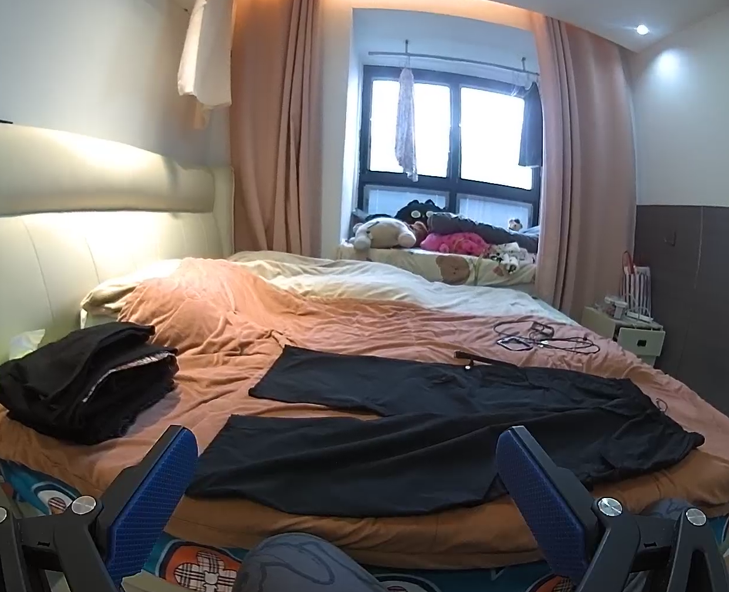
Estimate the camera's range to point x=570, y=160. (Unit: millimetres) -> 1701 millimetres
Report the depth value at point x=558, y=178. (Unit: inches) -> 68.1 inches
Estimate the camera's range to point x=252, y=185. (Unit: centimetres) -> 189.5 centimetres
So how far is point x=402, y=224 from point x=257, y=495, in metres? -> 1.884 metres
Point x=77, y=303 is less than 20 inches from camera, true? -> Nope
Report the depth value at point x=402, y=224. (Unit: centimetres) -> 209.2 centimetres
